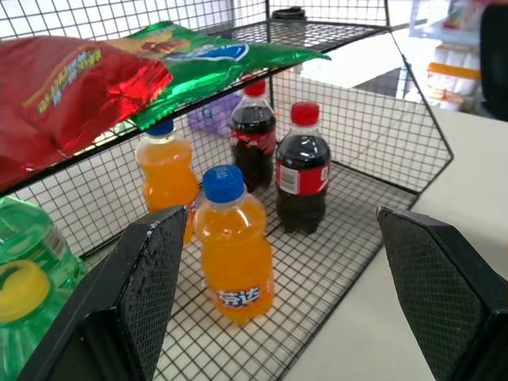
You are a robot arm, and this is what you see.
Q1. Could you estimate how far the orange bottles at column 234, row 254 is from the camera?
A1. Approximately 0.234 meters.

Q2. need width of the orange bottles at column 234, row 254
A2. Roughly 0.051 meters.

